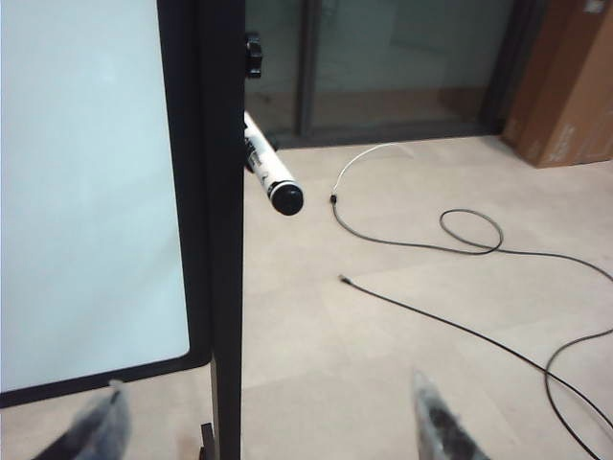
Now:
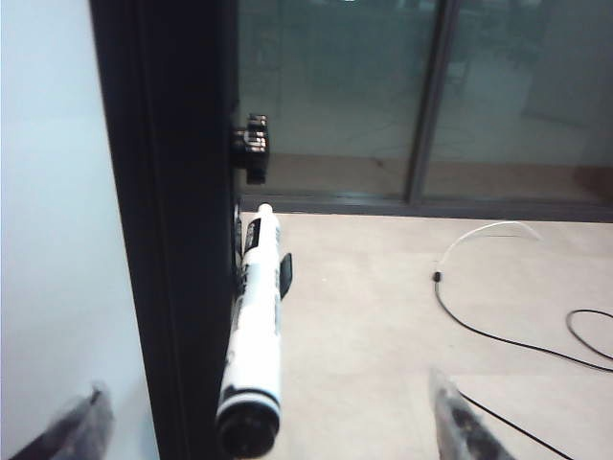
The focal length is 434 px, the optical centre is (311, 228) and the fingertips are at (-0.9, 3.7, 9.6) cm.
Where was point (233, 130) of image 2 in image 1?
[242, 38]
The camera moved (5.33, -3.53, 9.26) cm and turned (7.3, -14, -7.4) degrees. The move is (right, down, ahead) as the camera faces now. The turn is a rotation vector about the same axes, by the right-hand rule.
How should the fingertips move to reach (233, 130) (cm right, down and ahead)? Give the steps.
In image 1: (242, 38)
Lens distortion: small
Without the rotation = (242, 38) rotated by (-7.3, 14, 7.4) degrees = (370, 101)
Disparity in x = 370 - 233 = 137 px
Pixels from centre = 370 - 311 = 59 px
Depth = (focal length · move right - pixels from centre · move ahead) / disparity = (434 · 5.33 - 59 · 9.26) / 137 = (2313.22 - 546.34) / 137 = 1766.88 / 137 = 12.9 cm
Right of the camera = (x - centre x) · depth / focal length = (233 - 311) · 12.9 / 434 = -2.3 cm
Down from the camera = (y - centre y) · depth / focal length = (130 - 228) · 12.9 / 434 = -2.9 cm
Offset = (right, down, depth) - fingertips = (-2.3, -2.9, 12.9) - (-0.9, 3.7, 9.6) = (-1.4, -6.6, 3.3) cm
Would the fingertips close on that exact spot? no
